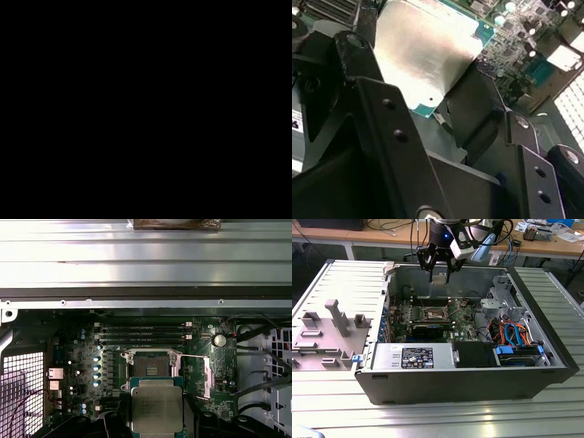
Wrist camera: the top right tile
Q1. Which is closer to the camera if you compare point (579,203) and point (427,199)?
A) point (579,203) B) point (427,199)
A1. B

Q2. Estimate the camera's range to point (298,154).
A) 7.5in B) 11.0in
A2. A

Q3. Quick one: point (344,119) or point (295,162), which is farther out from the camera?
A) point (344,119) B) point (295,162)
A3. B

